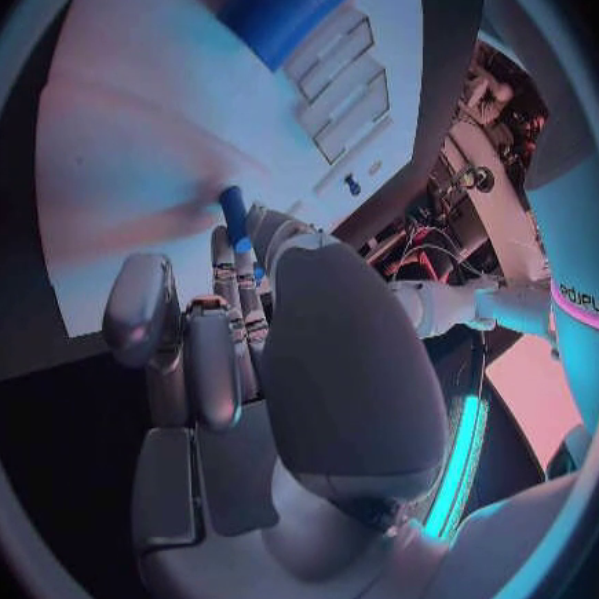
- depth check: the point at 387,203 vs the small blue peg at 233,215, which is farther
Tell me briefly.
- Farther: the point at 387,203
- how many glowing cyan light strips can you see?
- just one
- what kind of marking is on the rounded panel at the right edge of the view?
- dark printed lettering
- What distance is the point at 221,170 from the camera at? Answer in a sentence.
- It's about 0.108 m away.
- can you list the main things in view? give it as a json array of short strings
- ["grey robot hand", "blue cylinder", "white tabletop", "small blue peg", "glowing cyan light strip", "cables"]
